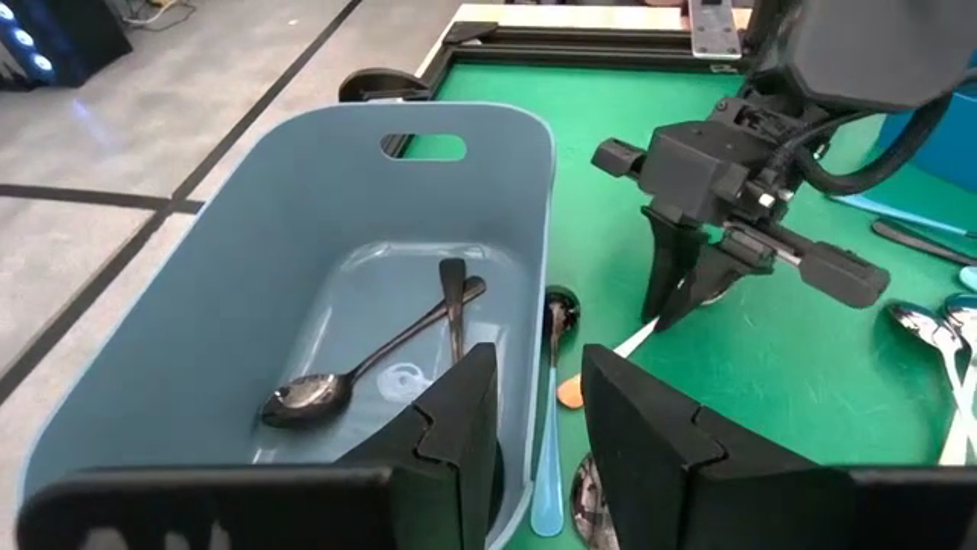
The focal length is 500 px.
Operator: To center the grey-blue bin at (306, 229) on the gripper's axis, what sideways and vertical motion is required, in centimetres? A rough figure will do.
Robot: You'd move 14cm left and 3cm down.
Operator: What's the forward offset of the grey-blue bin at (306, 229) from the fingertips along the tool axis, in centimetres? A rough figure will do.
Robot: Around 24cm forward.
